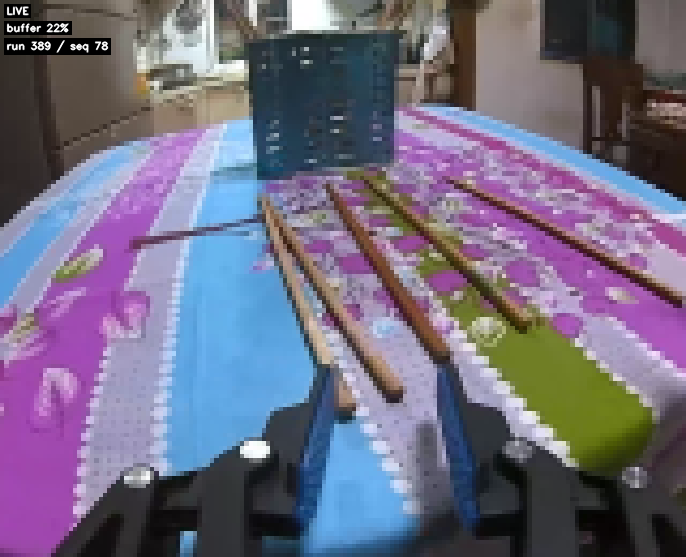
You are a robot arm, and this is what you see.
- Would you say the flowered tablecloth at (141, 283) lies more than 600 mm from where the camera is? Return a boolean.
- False
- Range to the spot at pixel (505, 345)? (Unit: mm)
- 163 mm.
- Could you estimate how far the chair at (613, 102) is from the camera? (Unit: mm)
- 1531 mm.
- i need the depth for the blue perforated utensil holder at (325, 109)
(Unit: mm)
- 349 mm.
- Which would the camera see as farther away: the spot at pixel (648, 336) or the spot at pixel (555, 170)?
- The spot at pixel (555, 170).
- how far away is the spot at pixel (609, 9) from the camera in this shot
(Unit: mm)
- 1416 mm.
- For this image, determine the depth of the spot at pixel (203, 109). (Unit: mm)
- 2703 mm.
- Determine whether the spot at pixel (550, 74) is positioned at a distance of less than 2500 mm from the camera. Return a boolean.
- True
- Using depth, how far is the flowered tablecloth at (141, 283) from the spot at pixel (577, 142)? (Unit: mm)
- 2097 mm.
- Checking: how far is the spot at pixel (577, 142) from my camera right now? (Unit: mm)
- 1701 mm.
